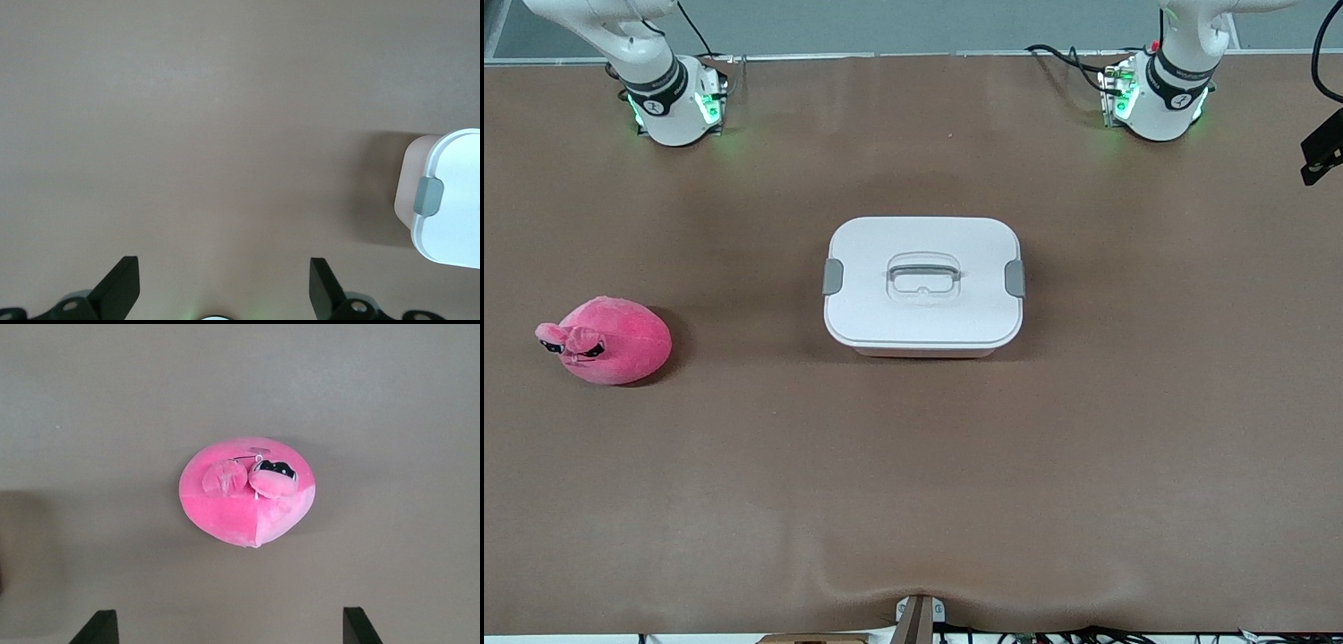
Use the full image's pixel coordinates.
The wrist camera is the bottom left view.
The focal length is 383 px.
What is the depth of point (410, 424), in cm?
58.8
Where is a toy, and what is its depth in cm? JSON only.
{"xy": [247, 491], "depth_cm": 44.8}
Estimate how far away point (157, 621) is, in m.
0.646
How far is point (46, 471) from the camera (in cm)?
61.0
